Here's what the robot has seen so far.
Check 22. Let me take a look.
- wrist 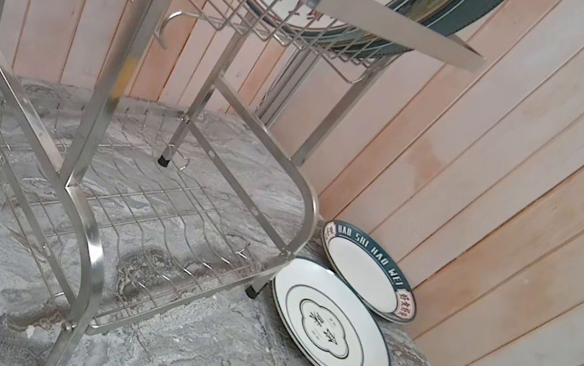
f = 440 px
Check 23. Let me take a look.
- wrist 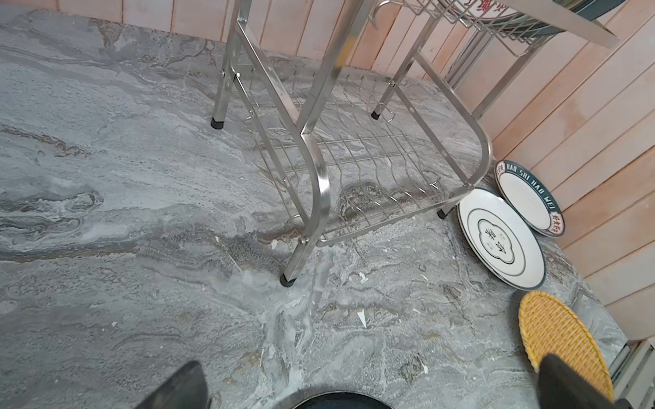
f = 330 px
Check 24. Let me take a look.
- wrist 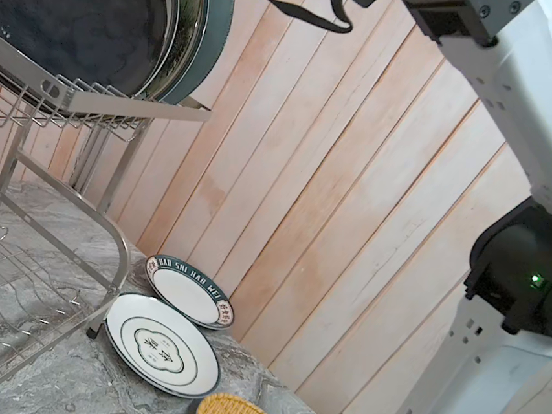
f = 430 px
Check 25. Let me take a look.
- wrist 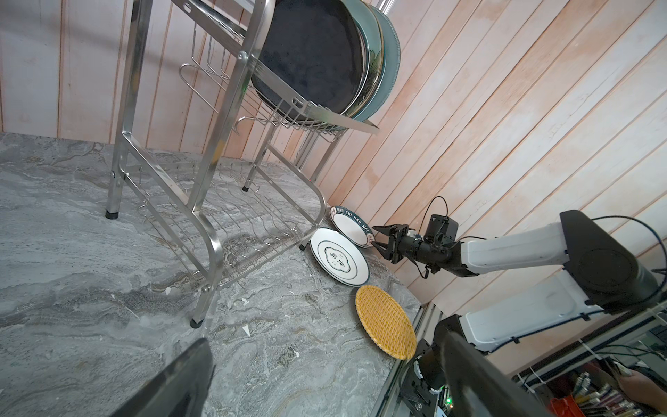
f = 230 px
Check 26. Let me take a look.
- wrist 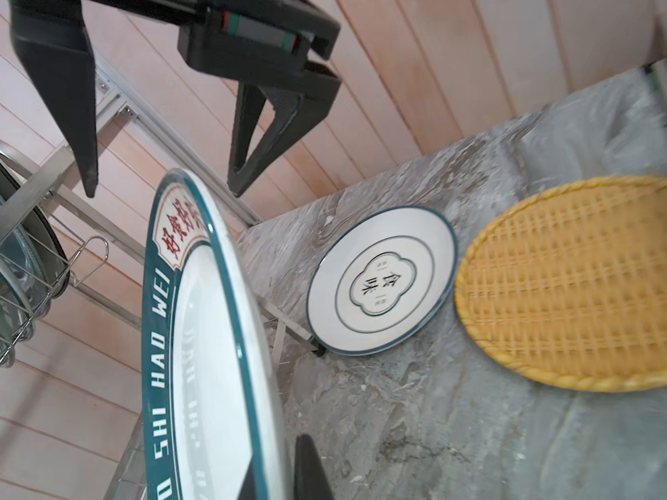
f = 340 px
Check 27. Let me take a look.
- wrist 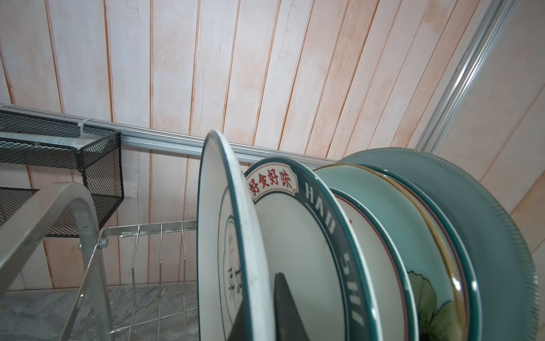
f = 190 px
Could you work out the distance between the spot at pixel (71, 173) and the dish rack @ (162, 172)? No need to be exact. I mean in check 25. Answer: 247 millimeters
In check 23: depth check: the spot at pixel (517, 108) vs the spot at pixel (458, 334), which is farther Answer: the spot at pixel (517, 108)
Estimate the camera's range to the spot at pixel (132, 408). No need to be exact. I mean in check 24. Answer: 504 millimeters
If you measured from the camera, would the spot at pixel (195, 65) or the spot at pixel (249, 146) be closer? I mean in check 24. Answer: the spot at pixel (195, 65)
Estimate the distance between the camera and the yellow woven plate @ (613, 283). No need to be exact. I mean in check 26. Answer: 278 millimeters
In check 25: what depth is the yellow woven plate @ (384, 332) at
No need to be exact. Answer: 541 millimeters
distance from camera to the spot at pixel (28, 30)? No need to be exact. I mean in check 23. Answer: 443 millimeters
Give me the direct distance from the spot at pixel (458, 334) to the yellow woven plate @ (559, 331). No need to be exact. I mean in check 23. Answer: 206 millimeters
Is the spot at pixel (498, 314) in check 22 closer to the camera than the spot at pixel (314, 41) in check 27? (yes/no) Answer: no
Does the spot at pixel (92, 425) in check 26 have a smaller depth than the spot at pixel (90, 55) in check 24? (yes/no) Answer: no
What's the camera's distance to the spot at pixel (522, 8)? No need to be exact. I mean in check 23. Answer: 180 millimeters
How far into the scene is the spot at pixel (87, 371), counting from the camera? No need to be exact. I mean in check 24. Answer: 501 millimeters
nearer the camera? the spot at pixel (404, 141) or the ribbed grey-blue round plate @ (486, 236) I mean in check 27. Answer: the ribbed grey-blue round plate @ (486, 236)
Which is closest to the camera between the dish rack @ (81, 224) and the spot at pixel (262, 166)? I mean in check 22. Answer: the dish rack @ (81, 224)
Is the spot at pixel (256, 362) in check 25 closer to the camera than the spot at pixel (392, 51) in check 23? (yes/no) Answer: yes
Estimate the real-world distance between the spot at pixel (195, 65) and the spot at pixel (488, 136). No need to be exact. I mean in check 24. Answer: 547 millimeters
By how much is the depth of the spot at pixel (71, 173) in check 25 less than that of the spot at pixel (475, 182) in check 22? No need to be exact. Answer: 440 millimeters
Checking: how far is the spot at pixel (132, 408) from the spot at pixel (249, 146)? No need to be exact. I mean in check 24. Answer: 539 millimeters
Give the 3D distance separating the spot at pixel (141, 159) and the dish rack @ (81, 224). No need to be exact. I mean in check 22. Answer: 379 millimeters
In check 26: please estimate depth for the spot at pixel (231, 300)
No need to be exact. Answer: 82 millimeters
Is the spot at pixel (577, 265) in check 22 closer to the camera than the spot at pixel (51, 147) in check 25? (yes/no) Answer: no
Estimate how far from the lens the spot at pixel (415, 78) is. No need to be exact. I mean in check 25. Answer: 782 millimeters
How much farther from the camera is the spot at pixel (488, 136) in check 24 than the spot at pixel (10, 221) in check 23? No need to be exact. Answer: 485 millimeters
